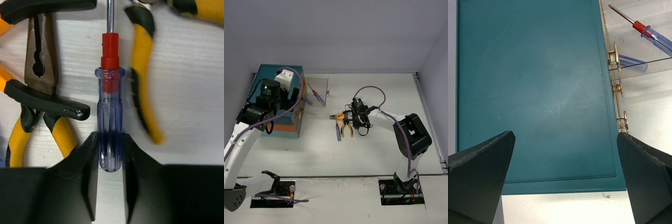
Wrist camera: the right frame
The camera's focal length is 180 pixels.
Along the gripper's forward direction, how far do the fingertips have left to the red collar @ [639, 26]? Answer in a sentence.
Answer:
For the fingertips to be even with the red collar @ [639, 26], the arm must advance 26.1 centimeters.
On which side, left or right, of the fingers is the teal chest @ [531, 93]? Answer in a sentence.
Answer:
In the photo, the teal chest @ [531, 93] is found to the left of the gripper.
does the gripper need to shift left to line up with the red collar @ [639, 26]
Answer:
no
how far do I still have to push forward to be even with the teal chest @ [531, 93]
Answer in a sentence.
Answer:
The forward distance from the fingertips along the gripper's axis to the teal chest @ [531, 93] is 9.3 centimeters.
